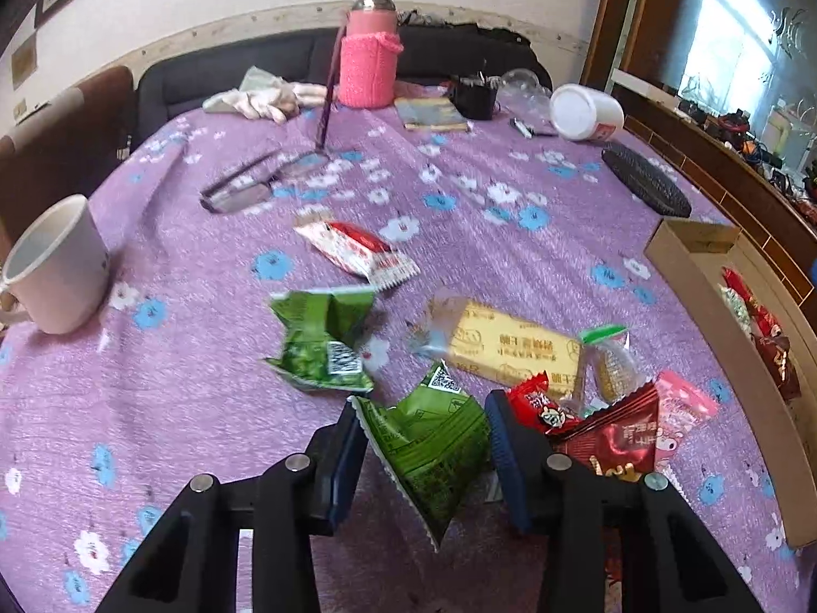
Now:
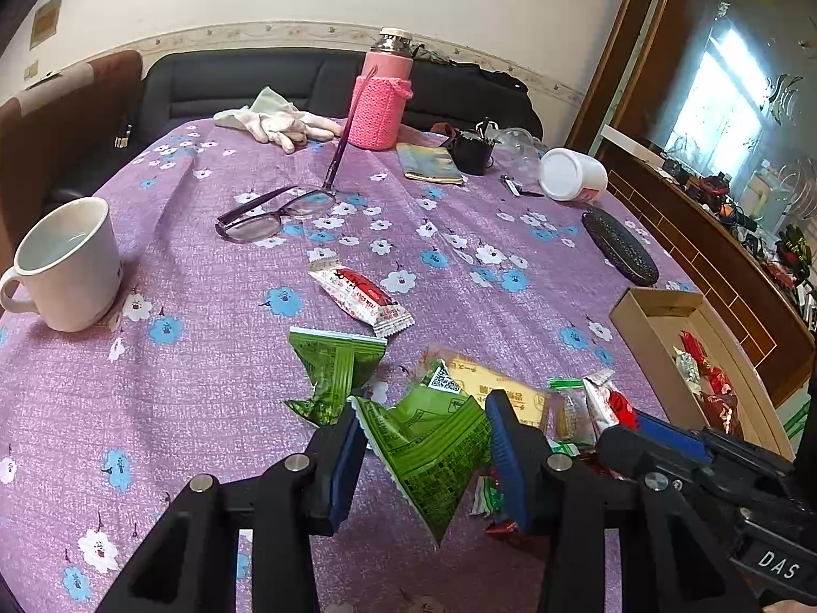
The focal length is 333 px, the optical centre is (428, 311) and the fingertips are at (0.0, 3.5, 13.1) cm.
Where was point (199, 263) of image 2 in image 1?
[185, 241]
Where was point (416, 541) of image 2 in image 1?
[422, 534]
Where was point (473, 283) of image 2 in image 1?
[485, 222]
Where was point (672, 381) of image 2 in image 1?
[722, 321]
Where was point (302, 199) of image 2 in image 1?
[294, 163]
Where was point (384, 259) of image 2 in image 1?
[382, 208]
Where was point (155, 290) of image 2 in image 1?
[141, 275]
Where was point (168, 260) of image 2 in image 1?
[154, 245]
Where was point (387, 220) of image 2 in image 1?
[385, 170]
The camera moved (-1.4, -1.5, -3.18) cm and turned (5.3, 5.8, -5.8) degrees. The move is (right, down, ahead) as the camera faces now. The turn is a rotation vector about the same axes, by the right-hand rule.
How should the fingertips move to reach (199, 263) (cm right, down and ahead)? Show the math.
Same point in image 1: (185, 241)
Lens distortion: too large to triangulate
Depth ≈ 20.8 cm
Right of the camera ≈ -17.4 cm
Down from the camera ≈ -3.6 cm
From the fingertips = (right, down, depth) - fingertips = (-17.4, -3.6, 20.8) - (0.0, 3.5, 13.1) = (-17.4, -7.1, 7.7) cm
Is that point where the fingertips would close? no
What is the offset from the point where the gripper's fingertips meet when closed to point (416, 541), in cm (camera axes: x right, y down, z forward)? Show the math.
Same point in image 1: (422, 534)
Lens distortion: significant, but it mostly cancels in the depth
Corrected for the turn = (422, 534) rotated by (-5.3, -5.8, 5.8) degrees = (360, 581)
Shift in x = 360 - 416 = -56 px
Pixels from centre = 360 - 428 = -68 px
Depth = (focal length · move right - pixels from centre · move ahead) / shift = (333 · (-1.4) - (-68) · (-3.18)) / (-56) = (-466.2 - 216.24) / (-56) = -682.44 / (-56) = 12.2 cm
Right of the camera ≈ -0.5 cm
Down from the camera ≈ 10.2 cm
From the fingertips = (right, down, depth) - fingertips = (-0.5, 10.2, 12.2) - (0.0, 3.5, 13.1) = (-0.5, 6.7, -0.9) cm
Is that point where the fingertips would close? no
